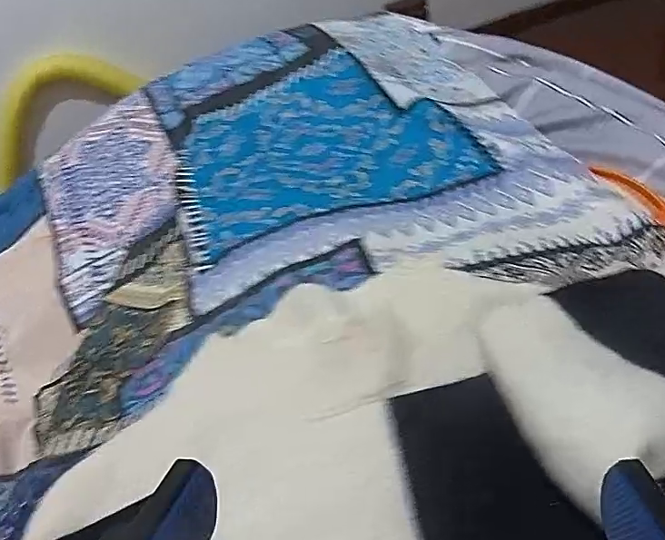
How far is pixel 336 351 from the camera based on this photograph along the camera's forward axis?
0.942 ft

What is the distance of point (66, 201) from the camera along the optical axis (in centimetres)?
58.9

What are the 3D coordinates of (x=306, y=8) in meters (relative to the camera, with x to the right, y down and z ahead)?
(-0.089, -0.720, 1.425)

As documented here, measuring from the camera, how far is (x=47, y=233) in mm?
578

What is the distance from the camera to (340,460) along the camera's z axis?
0.796 ft

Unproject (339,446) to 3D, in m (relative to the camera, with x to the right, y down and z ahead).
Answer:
(0.002, 0.081, 0.248)

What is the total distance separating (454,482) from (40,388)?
0.427 metres

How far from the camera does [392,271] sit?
320mm

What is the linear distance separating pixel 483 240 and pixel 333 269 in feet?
0.338

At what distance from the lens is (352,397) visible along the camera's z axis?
26.8 centimetres

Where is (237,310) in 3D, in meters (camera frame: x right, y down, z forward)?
(-0.064, 0.026, 0.370)

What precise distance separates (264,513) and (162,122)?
0.504 m

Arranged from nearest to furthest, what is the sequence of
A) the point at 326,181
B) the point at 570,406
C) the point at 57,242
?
the point at 570,406
the point at 326,181
the point at 57,242

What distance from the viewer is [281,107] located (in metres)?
0.585

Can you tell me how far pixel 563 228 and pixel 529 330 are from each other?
6.73 inches

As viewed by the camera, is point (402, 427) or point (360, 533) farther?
point (402, 427)

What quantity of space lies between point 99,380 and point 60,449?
6.5 cm

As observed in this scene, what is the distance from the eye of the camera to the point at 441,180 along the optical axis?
449mm

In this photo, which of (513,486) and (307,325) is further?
(307,325)

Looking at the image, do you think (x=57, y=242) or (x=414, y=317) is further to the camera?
(x=57, y=242)

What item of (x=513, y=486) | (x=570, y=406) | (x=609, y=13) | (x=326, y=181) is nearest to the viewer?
(x=570, y=406)

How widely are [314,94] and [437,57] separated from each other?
0.153 metres

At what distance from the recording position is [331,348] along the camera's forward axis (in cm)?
28.9
